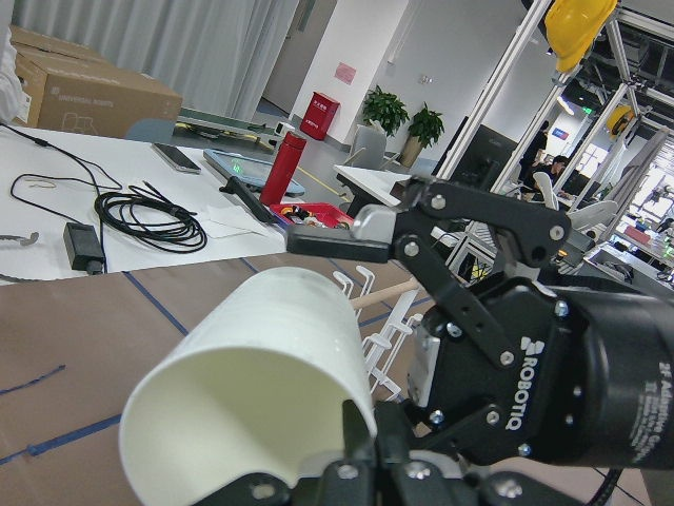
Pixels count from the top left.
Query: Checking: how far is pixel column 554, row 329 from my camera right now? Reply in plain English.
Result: The depth at pixel column 554, row 329 is 7.7 inches.
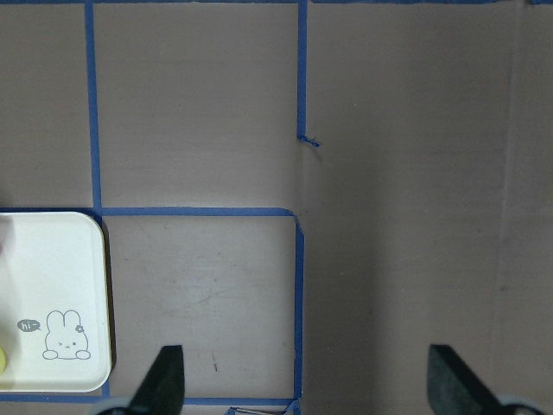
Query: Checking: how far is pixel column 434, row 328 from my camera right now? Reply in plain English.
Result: The depth at pixel column 434, row 328 is 19.2 inches.
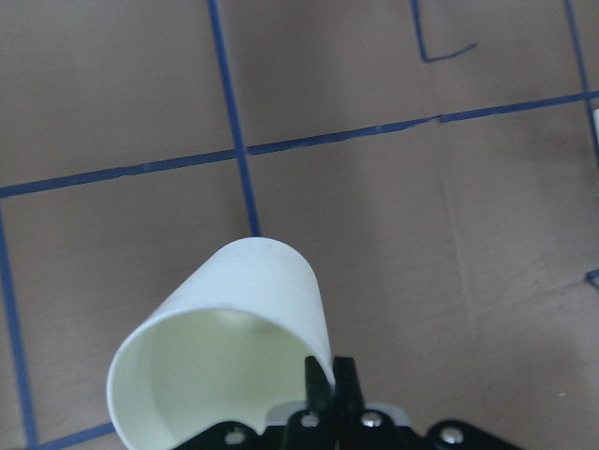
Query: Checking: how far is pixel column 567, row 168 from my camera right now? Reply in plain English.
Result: The depth at pixel column 567, row 168 is 23.1 inches.
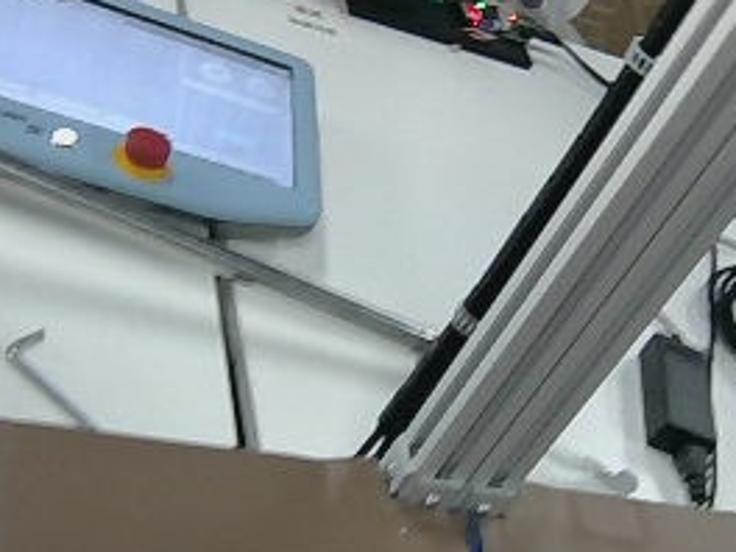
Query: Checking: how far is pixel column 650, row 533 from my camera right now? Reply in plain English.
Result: The depth at pixel column 650, row 533 is 28.7 inches.
